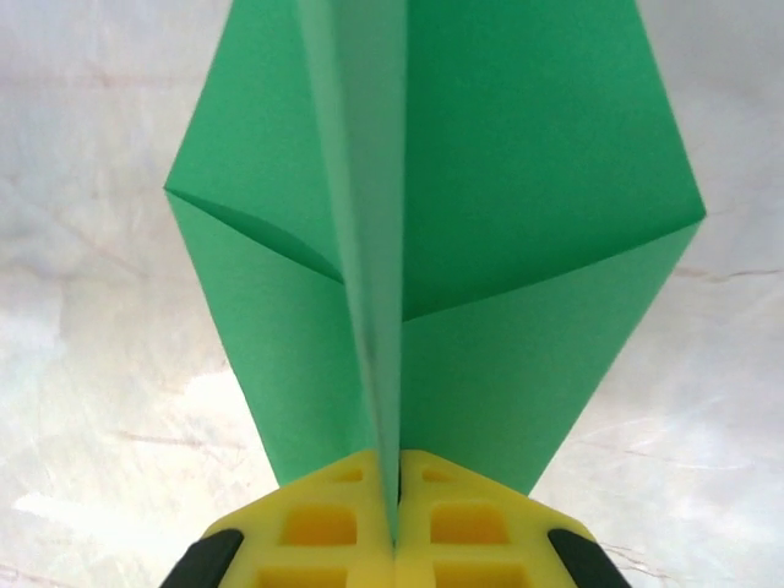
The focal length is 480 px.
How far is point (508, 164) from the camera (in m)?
0.084
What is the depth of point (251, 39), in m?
0.085
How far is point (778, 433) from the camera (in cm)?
11.9
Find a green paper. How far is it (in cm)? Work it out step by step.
Position in the image: (436, 205)
Opposite edges: (208, 303), (681, 145)
Span in pixels = sqrt((681 - 208)^2 + (303 - 145)^2) = 499 px
Actual span ≈ 9.4 cm
Depth = focal length * actual span / span in pixels = 480 * 9.4 / 499 = 9.0 cm
